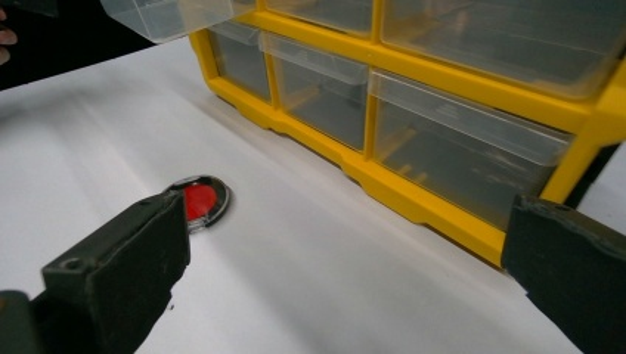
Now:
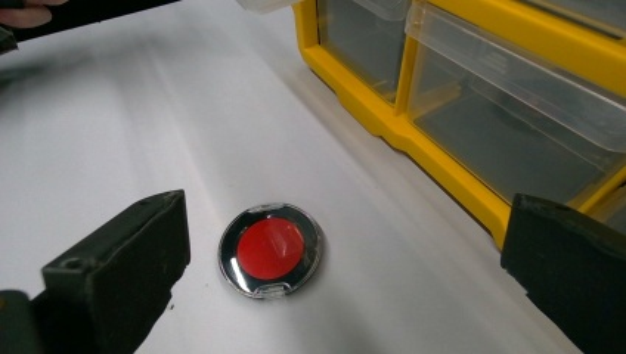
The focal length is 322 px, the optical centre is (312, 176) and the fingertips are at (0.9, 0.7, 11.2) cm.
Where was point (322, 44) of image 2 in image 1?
[222, 76]
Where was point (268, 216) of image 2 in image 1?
[190, 185]
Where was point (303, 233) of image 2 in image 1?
[216, 191]
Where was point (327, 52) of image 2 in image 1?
[226, 81]
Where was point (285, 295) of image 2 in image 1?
[205, 226]
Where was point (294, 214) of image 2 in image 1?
[209, 181]
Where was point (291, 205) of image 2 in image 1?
[206, 176]
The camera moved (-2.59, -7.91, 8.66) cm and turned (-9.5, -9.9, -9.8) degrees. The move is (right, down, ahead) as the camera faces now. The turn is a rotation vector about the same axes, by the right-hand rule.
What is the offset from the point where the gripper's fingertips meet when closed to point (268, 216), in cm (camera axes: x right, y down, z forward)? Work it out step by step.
Same point in image 1: (190, 185)
Lens distortion: small
Corrected for the turn = (190, 185) rotated by (9.5, 9.9, 9.8) degrees = (254, 117)
Disparity in y = 117 - 216 = -99 px
Pixels from centre = 117 - 176 = -59 px
Depth = (focal length * move down - pixels from centre * move ahead) / disparity = (322 * (-7.91) - (-59) * 8.66) / (-99) = (-2547.02 - (-510.94)) / (-99) = -2036.08 / (-99) = 20.6 cm
Right of the camera = (x - centre x) * depth / focal length = (268 - 312) * 20.6 / 322 = -2.8 cm
Down from the camera = (y - centre y) * depth / focal length = (216 - 176) * 20.6 / 322 = 2.6 cm
Offset = (right, down, depth) - fingertips = (-2.8, 2.6, 20.6) - (0.9, 0.7, 11.2) = (-3.7, 1.9, 9.4) cm
Is that point where the fingertips would close? no
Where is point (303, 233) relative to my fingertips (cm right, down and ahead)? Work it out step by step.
Same point in image 1: (216, 191)
Lens distortion: small
Corrected for the turn = (216, 191) rotated by (9.5, 9.9, 9.8) degrees = (277, 126)
Disparity in y = 126 - 233 = -107 px
Pixels from centre = 126 - 176 = -50 px
Depth = (focal length * move down - pixels from centre * move ahead) / disparity = (322 * (-7.91) - (-50) * 8.66) / (-107) = (-2547.02 - (-433)) / (-107) = -2114.02 / (-107) = 19.8 cm
Right of the camera = (x - centre x) * depth / focal length = (303 - 312) * 19.8 / 322 = -0.6 cm
Down from the camera = (y - centre y) * depth / focal length = (233 - 176) * 19.8 / 322 = 3.5 cm
Offset = (right, down, depth) - fingertips = (-0.6, 3.5, 19.8) - (0.9, 0.7, 11.2) = (-1.5, 2.8, 8.6) cm
Is that point where the fingertips would close? no
